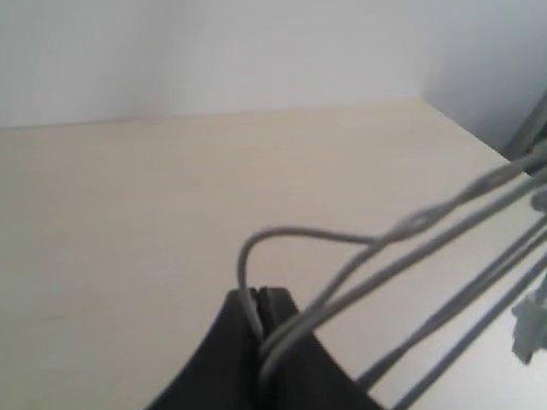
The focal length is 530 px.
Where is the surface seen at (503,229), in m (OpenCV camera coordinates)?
(0.307, 0.032, 0.725)

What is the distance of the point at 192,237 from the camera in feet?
1.734

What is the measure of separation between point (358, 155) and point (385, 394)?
38.1 cm

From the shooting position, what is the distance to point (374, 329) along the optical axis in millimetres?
510

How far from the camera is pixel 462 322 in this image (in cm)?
55.4

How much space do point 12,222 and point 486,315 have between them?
18.63 inches

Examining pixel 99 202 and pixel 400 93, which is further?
pixel 400 93

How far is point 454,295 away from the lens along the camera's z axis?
57.5cm

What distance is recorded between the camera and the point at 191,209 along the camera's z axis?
1.838 feet

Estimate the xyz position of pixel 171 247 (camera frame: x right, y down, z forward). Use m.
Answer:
(-0.099, 0.041, 0.508)

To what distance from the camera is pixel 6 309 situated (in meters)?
0.405

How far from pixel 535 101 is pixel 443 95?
42.5 centimetres

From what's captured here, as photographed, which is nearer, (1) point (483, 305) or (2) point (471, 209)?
(1) point (483, 305)

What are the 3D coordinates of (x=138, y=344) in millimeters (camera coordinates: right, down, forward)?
(-107, 110, 419)

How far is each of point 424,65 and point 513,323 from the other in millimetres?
536

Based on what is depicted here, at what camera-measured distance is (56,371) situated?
0.381 meters

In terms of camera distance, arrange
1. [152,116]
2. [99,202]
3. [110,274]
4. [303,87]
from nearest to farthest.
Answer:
[110,274] < [99,202] < [152,116] < [303,87]

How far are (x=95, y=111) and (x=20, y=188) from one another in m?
0.161

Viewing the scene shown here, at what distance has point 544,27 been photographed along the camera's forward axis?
1.112 meters

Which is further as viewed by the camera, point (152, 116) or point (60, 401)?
point (152, 116)

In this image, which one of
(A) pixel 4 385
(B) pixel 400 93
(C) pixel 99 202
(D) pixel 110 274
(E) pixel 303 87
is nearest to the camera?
(A) pixel 4 385

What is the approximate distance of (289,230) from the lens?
573mm

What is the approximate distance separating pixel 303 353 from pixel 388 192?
0.638 meters
